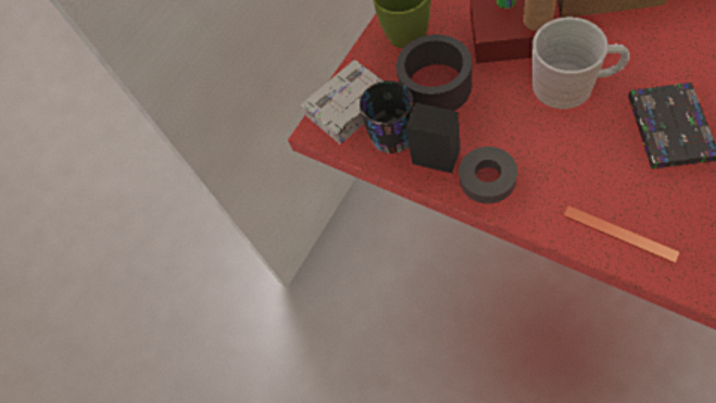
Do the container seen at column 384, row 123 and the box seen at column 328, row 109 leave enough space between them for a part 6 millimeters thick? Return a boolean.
True
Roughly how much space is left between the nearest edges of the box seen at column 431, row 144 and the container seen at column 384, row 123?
About 6 millimeters
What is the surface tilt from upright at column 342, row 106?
About 90°
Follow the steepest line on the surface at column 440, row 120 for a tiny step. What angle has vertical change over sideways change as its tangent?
About 0°
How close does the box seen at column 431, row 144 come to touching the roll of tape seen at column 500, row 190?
About 9 millimeters
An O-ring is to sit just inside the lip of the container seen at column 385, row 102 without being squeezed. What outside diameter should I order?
About 60 millimeters
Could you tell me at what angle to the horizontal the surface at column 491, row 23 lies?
About 0°
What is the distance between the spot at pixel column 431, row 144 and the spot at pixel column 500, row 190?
About 98 millimeters
